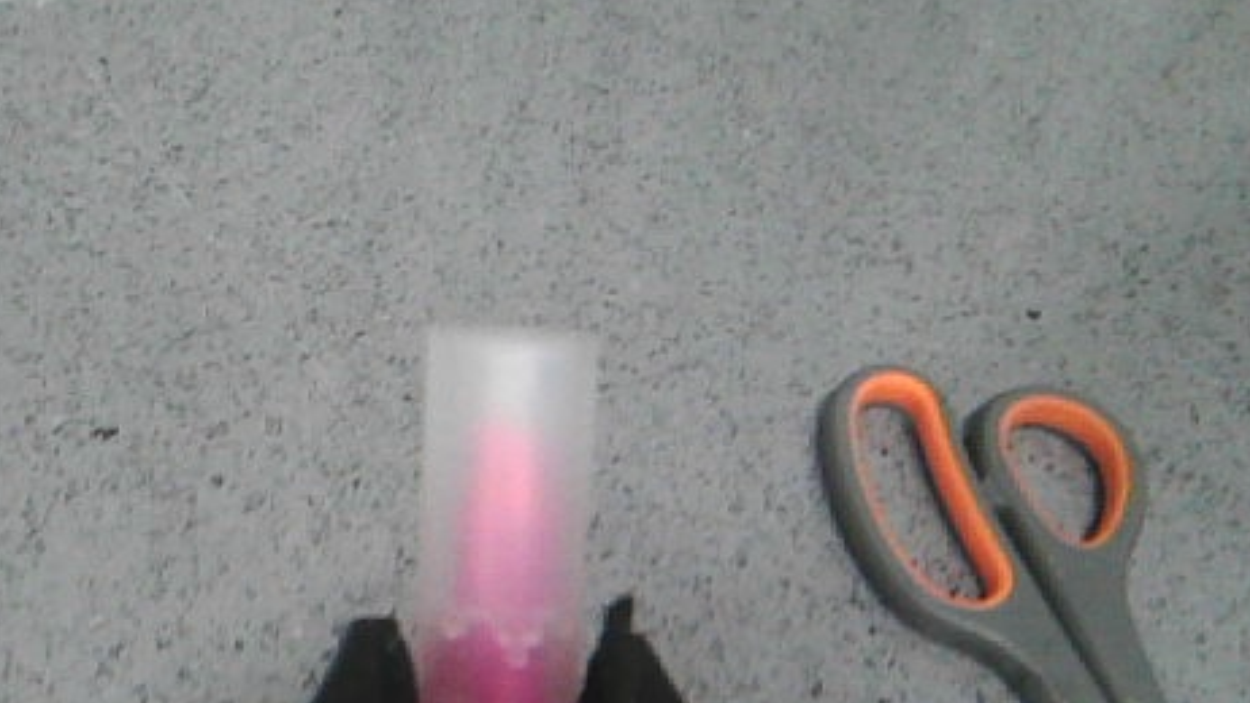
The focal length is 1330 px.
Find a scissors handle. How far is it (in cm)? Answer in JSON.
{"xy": [1002, 625], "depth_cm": 29.2}
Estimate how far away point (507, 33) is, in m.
0.425
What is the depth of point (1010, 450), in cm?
33.5
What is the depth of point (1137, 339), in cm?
36.4
